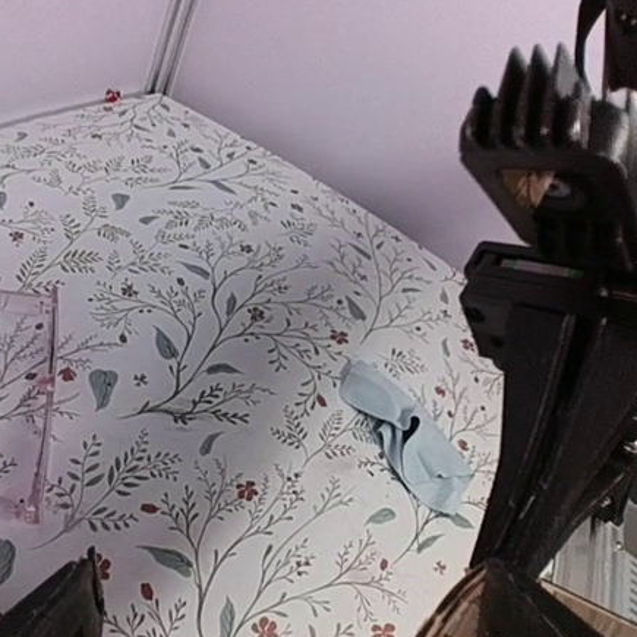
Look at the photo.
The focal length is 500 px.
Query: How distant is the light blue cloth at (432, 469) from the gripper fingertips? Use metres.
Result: 0.291 metres
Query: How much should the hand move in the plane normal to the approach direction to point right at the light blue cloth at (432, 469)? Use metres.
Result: 0.109 metres to the right / 0.155 metres down
